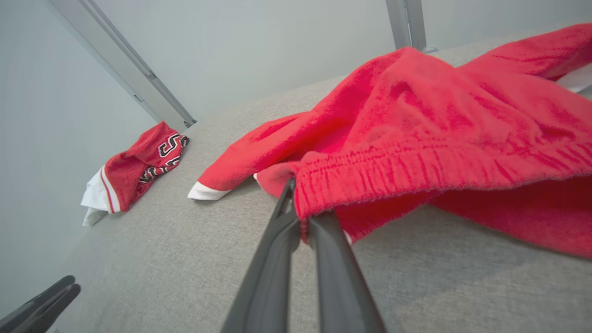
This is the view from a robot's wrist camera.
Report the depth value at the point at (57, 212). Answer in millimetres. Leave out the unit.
735
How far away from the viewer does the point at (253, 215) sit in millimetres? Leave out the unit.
211
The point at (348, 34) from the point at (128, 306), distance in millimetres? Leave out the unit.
691
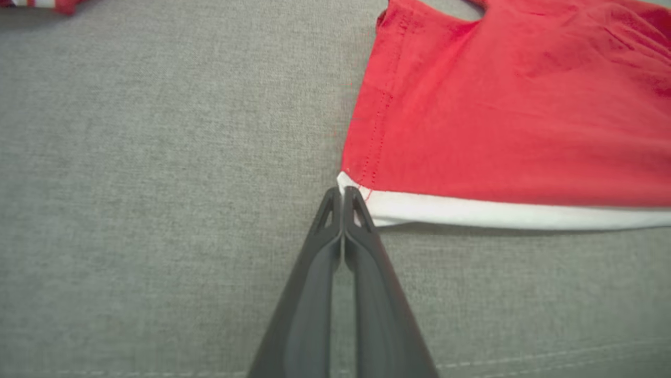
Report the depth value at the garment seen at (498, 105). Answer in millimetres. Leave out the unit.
152
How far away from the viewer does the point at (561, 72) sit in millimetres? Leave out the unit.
176
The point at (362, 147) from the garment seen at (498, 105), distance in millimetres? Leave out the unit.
94
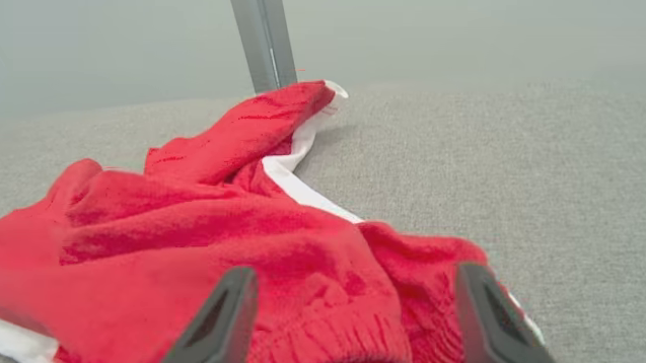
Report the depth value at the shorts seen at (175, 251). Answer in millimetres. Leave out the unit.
202
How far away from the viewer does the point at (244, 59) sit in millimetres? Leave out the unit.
809
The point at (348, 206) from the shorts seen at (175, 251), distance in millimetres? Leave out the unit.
114
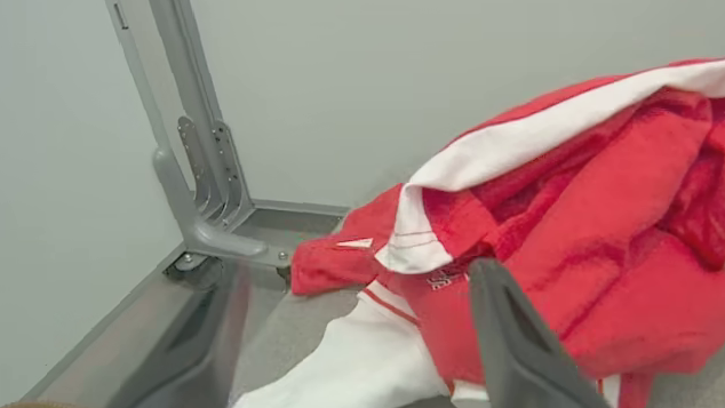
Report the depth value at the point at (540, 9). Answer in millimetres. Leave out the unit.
706
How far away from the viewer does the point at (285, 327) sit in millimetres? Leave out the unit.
342
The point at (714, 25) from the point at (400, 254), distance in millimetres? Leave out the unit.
610
